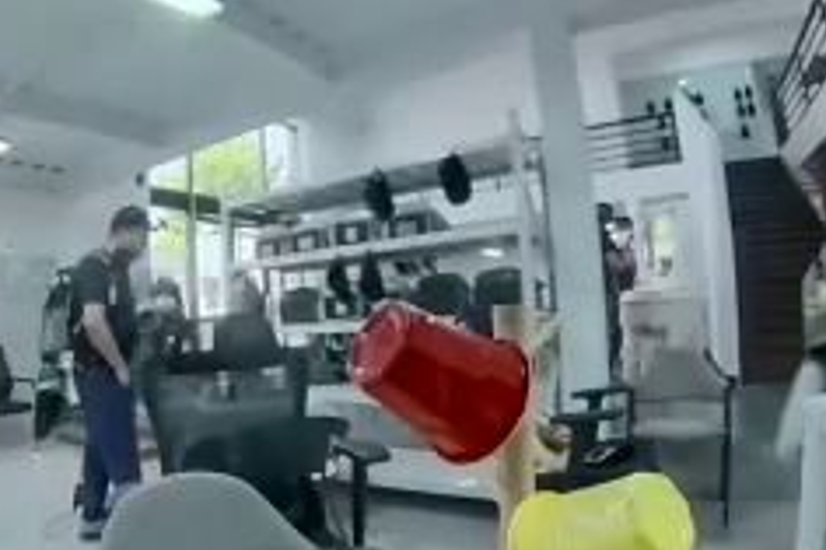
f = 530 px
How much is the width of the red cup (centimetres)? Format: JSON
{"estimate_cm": 5.8}
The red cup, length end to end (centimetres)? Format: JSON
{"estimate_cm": 9.5}
